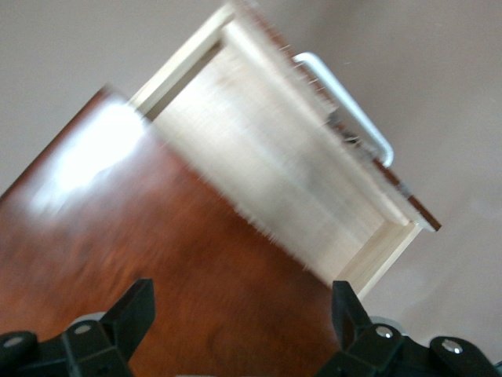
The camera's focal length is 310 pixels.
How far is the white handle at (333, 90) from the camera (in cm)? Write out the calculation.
Real size ≈ 16.0 cm
Opposite edges: (302, 53), (392, 159)
Size in pixels = sqrt((392 - 302)^2 + (159 - 53)^2) = 139 px
Depth = focal length * real size / size in pixels = 310 * 16.0 / 139 = 35.7 cm
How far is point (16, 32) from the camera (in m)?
0.393
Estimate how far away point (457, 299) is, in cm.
59.3
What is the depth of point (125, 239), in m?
0.256
